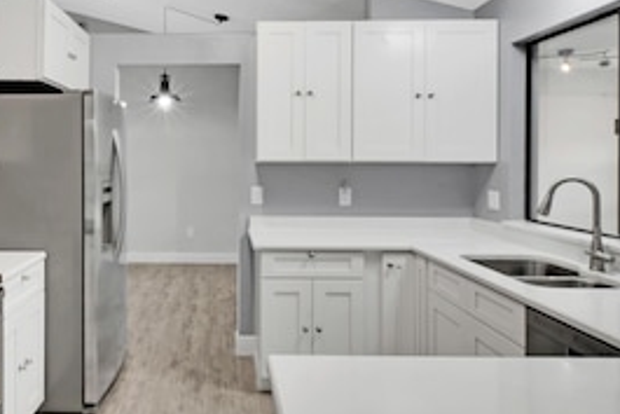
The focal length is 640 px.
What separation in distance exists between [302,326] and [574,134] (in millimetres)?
1803

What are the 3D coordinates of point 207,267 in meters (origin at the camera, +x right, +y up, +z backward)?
(-1.27, -0.70, -7.62)

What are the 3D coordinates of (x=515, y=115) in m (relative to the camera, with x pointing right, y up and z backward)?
(1.15, 0.55, -3.85)

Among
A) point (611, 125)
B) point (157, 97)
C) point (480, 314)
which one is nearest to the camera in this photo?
point (480, 314)

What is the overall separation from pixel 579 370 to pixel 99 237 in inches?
95.3

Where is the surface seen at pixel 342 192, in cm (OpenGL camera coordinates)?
(18, 11, -413)

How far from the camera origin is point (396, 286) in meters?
3.59

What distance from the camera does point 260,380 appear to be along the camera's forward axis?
12.3 feet

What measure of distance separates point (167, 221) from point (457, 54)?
4.87m

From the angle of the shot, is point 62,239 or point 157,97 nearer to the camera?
point 62,239

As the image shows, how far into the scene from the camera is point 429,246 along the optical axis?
3511 millimetres

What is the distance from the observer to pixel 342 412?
1.18m

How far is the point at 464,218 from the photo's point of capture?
4.23 meters

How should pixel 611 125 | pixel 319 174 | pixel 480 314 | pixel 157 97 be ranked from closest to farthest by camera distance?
pixel 480 314 < pixel 611 125 < pixel 319 174 < pixel 157 97

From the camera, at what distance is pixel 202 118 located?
7.68 meters

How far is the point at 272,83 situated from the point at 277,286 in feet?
3.85

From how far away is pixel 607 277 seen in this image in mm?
2709

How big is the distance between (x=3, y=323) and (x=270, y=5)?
10.1ft

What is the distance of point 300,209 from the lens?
415 centimetres

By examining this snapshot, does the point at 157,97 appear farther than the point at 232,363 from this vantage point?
Yes

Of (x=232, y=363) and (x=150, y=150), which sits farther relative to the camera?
(x=150, y=150)

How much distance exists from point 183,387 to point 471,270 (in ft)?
6.01

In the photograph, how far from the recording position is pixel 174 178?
25.4 feet
